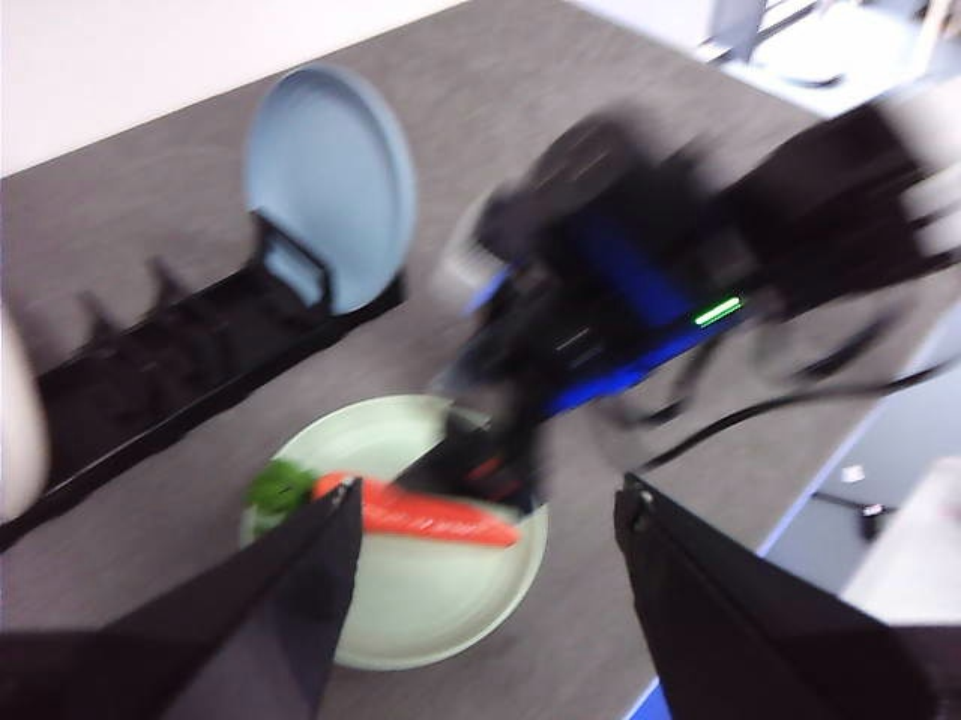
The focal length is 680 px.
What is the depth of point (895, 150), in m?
0.25
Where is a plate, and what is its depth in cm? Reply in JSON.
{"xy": [328, 179], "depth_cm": 58.5}
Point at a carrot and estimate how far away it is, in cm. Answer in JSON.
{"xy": [398, 510], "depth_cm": 47.2}
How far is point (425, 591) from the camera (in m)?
0.46
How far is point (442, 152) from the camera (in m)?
0.79
